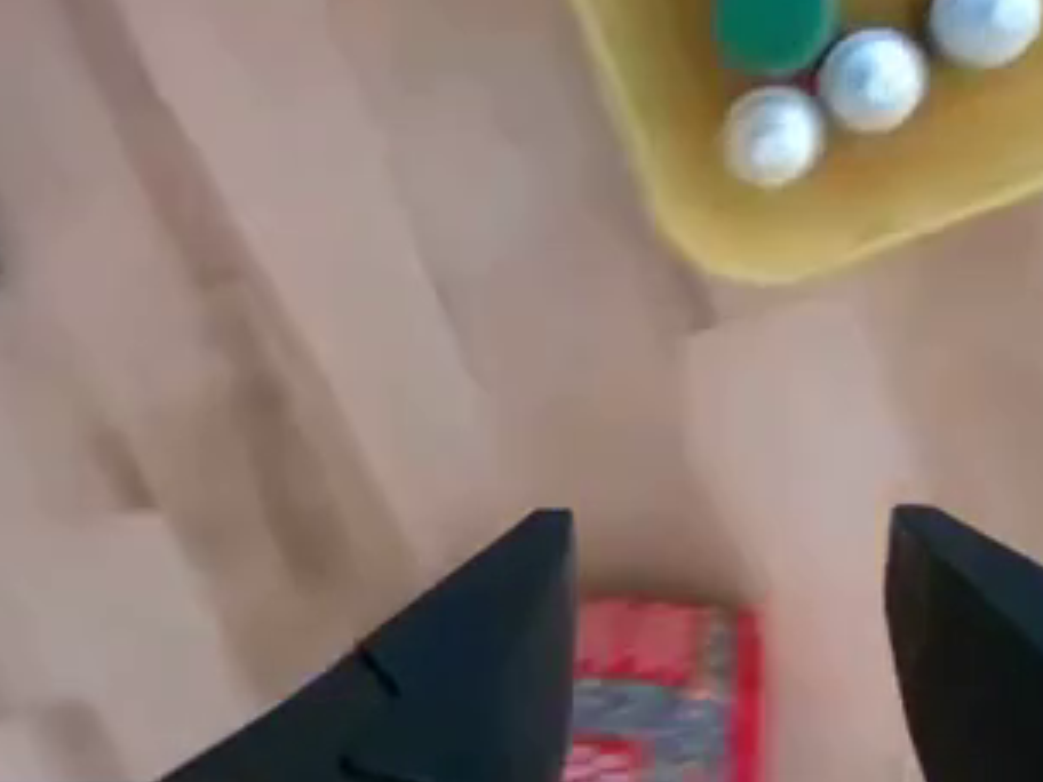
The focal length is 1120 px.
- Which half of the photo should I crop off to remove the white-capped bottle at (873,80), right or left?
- Right
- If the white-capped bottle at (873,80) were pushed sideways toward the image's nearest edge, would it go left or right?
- Right
